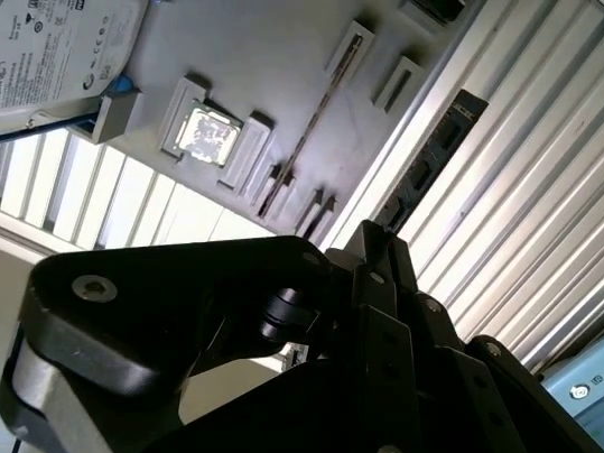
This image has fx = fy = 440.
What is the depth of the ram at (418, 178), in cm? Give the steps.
Physical size ≈ 5.0 cm
Endpoints: (387, 226), (474, 96)
Size in the image = √((474 - 387)² + (226 - 96)²) = 156 px
Distance = focal length · physical size / size in the image = 440 · 5.0 / 156 = 14.1 cm
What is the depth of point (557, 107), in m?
0.306
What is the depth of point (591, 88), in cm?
30.0
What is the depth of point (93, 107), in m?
0.271
